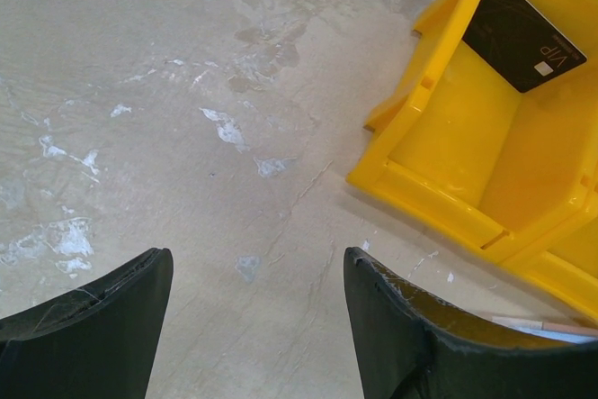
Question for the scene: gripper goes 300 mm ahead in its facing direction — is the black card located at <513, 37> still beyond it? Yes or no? No.
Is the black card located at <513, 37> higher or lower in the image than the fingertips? Higher.
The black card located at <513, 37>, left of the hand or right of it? Right.
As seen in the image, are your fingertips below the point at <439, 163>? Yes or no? Yes.
